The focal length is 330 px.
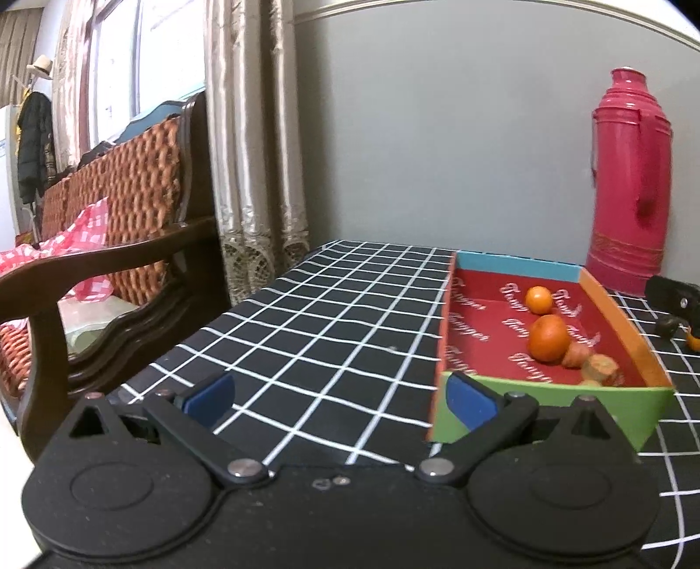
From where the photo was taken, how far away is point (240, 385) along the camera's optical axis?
254 mm

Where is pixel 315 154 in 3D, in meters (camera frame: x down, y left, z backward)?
(-0.310, 0.061, -0.665)

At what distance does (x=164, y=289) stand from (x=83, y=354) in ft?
0.822

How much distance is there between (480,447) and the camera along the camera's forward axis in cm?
6.5

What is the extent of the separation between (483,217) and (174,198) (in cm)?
66.7

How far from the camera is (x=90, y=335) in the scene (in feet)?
1.674

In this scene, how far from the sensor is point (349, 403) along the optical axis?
230 millimetres

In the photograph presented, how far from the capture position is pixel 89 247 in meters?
0.794

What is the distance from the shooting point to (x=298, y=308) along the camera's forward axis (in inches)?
15.07

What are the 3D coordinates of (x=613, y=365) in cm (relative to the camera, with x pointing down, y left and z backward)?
(5.5, -21.8, -19.1)

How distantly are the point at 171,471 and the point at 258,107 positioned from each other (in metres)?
0.634

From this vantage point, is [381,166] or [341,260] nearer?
[341,260]

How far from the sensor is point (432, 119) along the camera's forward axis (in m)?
0.536

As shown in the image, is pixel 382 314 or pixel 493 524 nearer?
pixel 493 524

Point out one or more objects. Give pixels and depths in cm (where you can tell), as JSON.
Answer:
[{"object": "table", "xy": [324, 315], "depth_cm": 36.3}, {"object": "tray", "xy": [503, 263], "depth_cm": 34.4}, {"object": "box", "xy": [613, 409]}, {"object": "oranges", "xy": [548, 338], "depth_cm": 23.1}]

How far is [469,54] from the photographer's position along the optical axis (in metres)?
0.451

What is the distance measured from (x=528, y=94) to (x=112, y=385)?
0.936 meters

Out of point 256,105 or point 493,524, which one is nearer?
point 493,524
